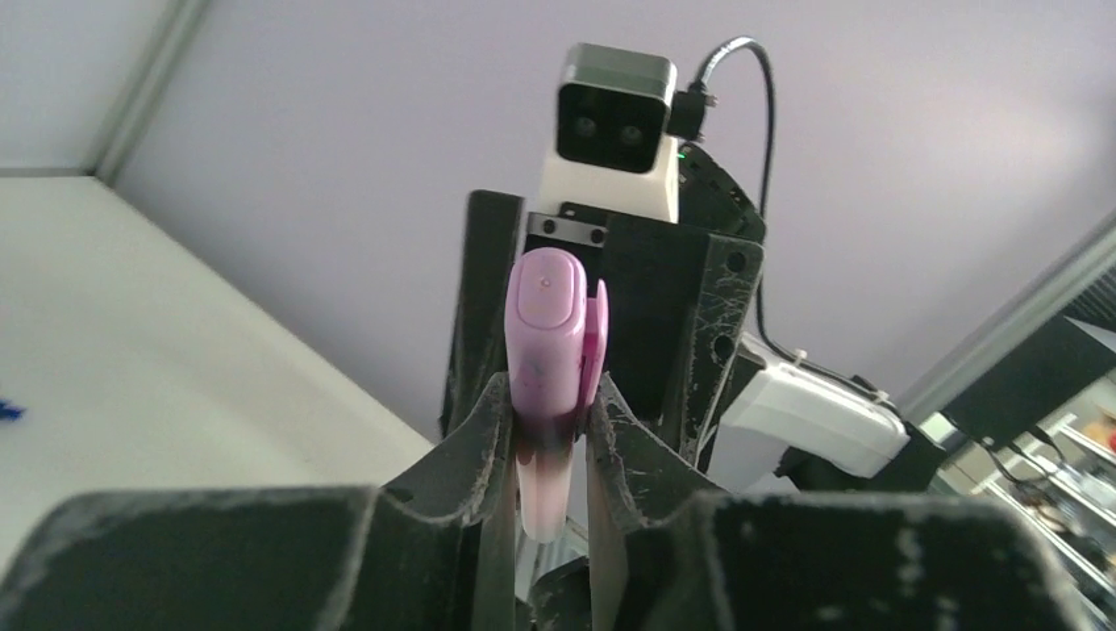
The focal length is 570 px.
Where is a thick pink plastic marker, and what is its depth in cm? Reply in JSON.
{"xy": [556, 321], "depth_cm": 10.2}
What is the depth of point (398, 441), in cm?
72.3
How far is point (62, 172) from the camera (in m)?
0.703
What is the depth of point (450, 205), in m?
0.738
